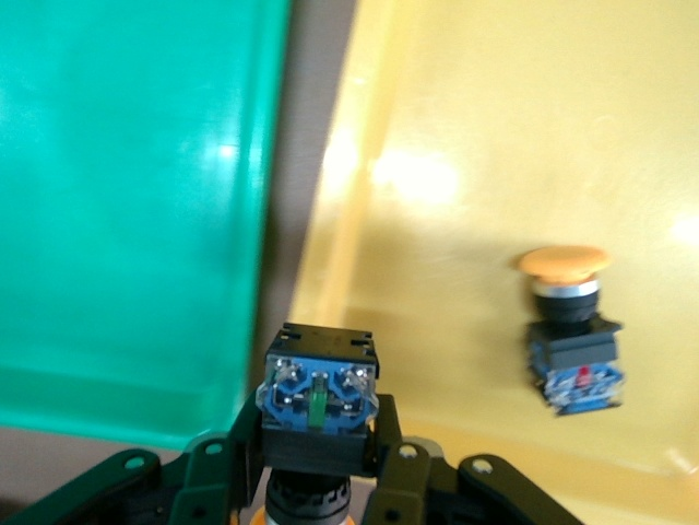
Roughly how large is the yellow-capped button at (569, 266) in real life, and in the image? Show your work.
Real size ~ 4.0 cm
Endpoints: (519, 266), (606, 266)
Size in pixels = 606 - 519 = 87 px
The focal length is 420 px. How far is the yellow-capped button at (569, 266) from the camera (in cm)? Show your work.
Depth = focal length * real size / size in pixels = 420 * 4.0 / 87 = 19.3 cm
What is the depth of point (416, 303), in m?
0.226
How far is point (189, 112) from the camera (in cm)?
21.5
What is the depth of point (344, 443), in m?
0.125
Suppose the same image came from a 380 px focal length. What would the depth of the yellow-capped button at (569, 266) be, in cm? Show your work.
Depth = focal length * real size / size in pixels = 380 * 4.0 / 87 = 17.5 cm
